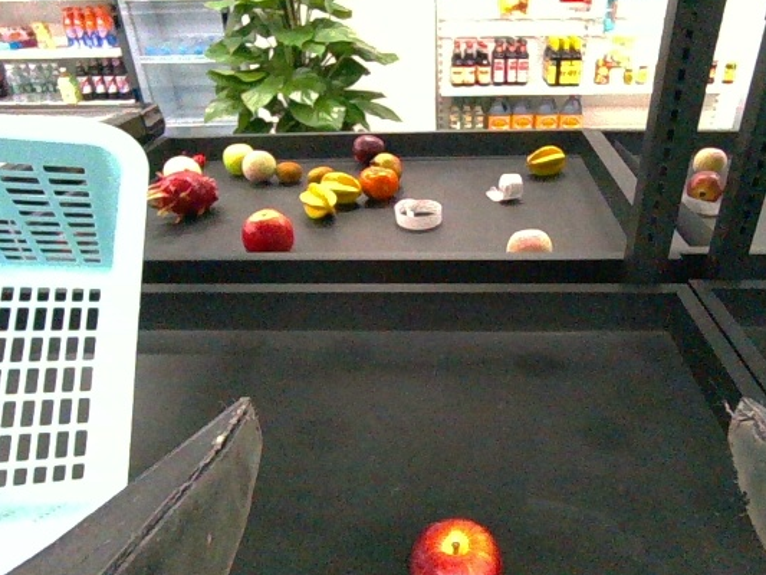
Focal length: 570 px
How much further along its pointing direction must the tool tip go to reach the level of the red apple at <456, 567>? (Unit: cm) 20.7cm.
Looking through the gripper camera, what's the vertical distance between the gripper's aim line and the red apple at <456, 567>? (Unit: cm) 35.7cm down.
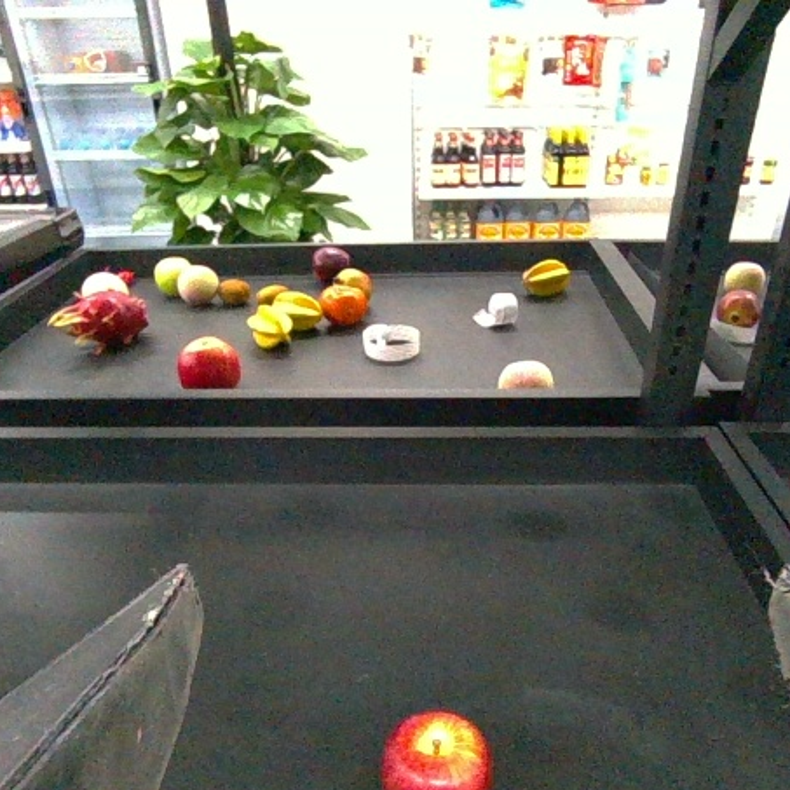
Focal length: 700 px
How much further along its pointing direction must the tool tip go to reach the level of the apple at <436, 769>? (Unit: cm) 20.8cm.
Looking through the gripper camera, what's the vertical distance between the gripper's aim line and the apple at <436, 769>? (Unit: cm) 35.8cm down.
